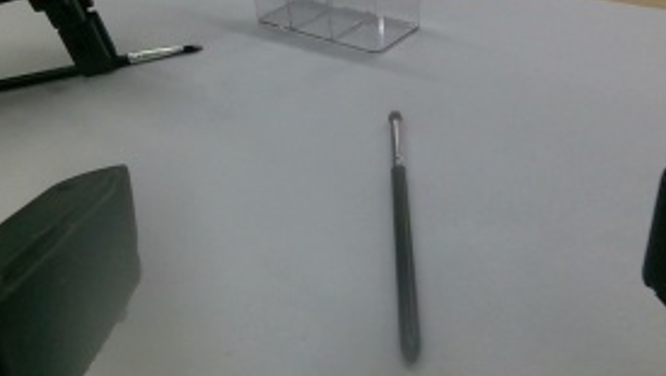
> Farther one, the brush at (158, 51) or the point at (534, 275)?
brush at (158, 51)
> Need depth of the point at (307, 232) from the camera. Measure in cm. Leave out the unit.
23.6
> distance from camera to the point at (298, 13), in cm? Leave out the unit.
38.5
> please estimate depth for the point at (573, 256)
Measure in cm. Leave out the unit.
21.1
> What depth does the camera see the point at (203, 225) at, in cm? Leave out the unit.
24.6
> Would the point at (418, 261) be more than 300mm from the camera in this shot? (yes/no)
no
